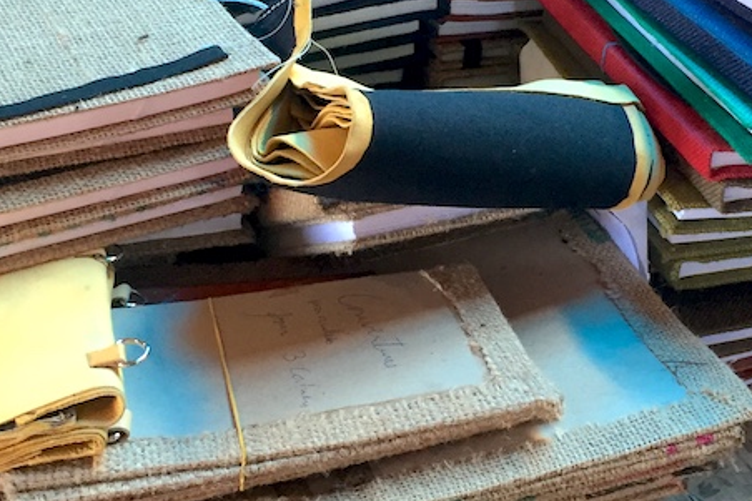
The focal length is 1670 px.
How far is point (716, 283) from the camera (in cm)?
76.5
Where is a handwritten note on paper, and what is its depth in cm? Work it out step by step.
Position in the image: (296, 353)
Endpoints: (127, 373), (463, 330)
Size in the image = sqrt((463 - 127)**2 + (373 - 330)**2) = 339 px
Physical size ~ 13.6 cm
Distance = focal length * physical size / size in the image = 1670 * 13.6 / 339 = 67.0 cm
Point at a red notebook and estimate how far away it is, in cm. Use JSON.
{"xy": [687, 119], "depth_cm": 73.0}
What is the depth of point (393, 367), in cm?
66.5
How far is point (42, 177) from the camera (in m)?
0.679
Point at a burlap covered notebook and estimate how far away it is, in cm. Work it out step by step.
Position in the image: (296, 391)
Endpoints: (2, 481), (511, 332)
Size in the image = sqrt((511 - 2)**2 + (481 - 332)**2) = 530 px
Physical size ~ 20.7 cm
Distance = focal length * physical size / size in the image = 1670 * 20.7 / 530 = 65.2 cm
